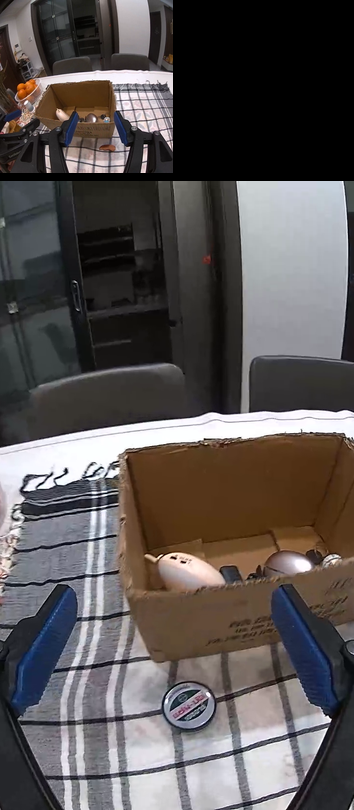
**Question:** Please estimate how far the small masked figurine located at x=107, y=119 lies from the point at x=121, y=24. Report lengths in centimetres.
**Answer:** 137.1

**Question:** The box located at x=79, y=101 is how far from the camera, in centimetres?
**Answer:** 34.6

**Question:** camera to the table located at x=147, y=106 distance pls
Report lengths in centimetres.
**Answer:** 30.4

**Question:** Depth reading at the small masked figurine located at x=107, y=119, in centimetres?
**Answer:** 27.7

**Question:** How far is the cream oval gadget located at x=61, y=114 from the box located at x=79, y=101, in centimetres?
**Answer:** 10.3

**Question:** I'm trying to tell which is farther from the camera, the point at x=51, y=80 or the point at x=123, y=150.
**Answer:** point at x=51, y=80

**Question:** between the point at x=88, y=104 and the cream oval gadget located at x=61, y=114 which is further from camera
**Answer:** point at x=88, y=104

